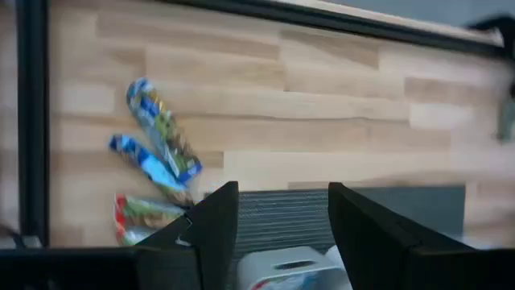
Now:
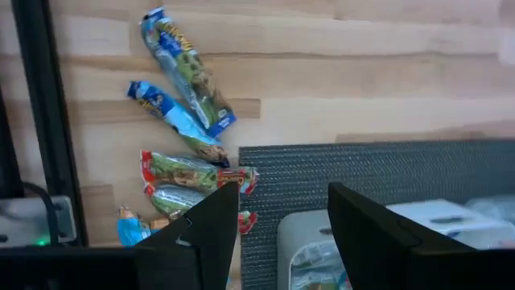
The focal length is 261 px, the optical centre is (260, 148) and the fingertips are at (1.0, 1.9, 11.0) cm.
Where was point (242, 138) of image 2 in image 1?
[207, 185]
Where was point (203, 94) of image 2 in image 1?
[175, 146]
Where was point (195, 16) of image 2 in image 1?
[173, 85]
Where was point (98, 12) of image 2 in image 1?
[91, 80]
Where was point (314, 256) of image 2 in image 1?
[267, 289]
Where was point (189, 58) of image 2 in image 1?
[165, 117]
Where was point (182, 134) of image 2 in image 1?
[155, 180]
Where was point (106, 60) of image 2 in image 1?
[92, 117]
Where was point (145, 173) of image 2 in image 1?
[117, 215]
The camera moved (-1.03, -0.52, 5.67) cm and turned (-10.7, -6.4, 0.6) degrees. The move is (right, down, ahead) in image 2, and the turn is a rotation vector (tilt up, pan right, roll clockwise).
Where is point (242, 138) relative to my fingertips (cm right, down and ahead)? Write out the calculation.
Same point in image 1: (207, 185)
Lens distortion: small
Without the rotation = (207, 185) rotated by (10.7, 6.4, -0.6) degrees = (237, 136)
Shift in x = 237 - 242 = -5 px, too small to triangulate
Depth ≈ 30.4 cm
Right of the camera = (x - centre x) · depth / focal length = (242 - 260) · 30.4 / 261 = -2.1 cm
Down from the camera = (y - centre y) · depth / focal length = (138 - 148) · 30.4 / 261 = -1.2 cm
Offset = (right, down, depth) - fingertips = (-2.1, -1.2, 30.4) - (1.0, 1.9, 11.0) = (-3.1, -3.1, 19.4) cm
Between the fingers? no
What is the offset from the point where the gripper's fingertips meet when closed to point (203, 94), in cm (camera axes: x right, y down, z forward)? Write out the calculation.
Same point in image 1: (175, 146)
Lens distortion: small
Without the rotation = (175, 146) rotated by (10.7, 6.4, -0.6) degrees = (205, 98)
Shift in y = 98 - 94 = 4 px, too small to triangulate
Depth ≈ 26.6 cm
Right of the camera = (x - centre x) · depth / focal length = (203 - 260) · 26.6 / 261 = -5.8 cm
Down from the camera = (y - centre y) · depth / focal length = (94 - 148) · 26.6 / 261 = -5.5 cm
Offset = (right, down, depth) - fingertips = (-5.8, -5.5, 26.6) - (1.0, 1.9, 11.0) = (-6.8, -7.4, 15.6) cm
Between the fingers? no
